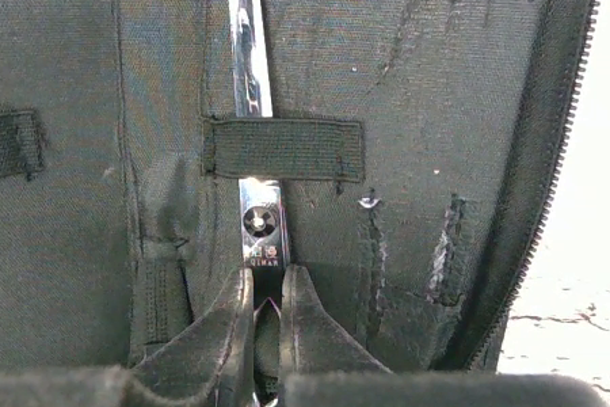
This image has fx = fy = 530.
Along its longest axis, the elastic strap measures 4.1 centimetres.
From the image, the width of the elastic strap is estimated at 1.6 centimetres.
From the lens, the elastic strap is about 13.6 centimetres away.
